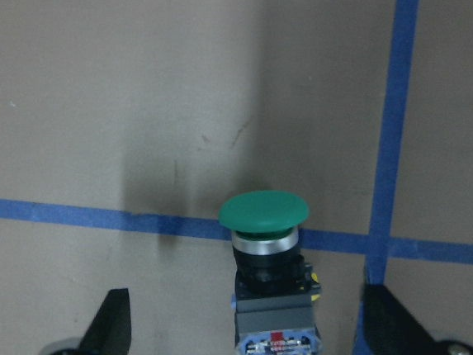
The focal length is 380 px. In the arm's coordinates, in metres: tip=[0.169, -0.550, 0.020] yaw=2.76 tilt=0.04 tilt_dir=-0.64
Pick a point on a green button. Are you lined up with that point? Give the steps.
Green button: pixel (269, 210)
Where the gripper would land: (242, 286)
Gap right in the picture ≈ 0.012 m
Gap up in the picture ≈ 0.034 m
Picture right, in the arm's axes = (cos(yaw), sin(yaw)) = (cos(2.76), sin(2.76)) = (-0.928, 0.372)
Picture up, in the arm's axes = (-sin(yaw), cos(yaw)) = (-0.372, -0.928)
Move = gap right * picture right + gap up * picture up = 0.012 * (-0.928, 0.372) + 0.034 * (-0.372, -0.928) = (-0.024, -0.027) m
Target = tip + move = (0.169, -0.550) + (-0.024, -0.027) = (0.145, -0.577) m
Length of the move = sqrt((-0.024)^2 + (-0.027)^2) = 0.036 m
Lined up (within 0.02 m)? 0.036 >= 0.02, so no
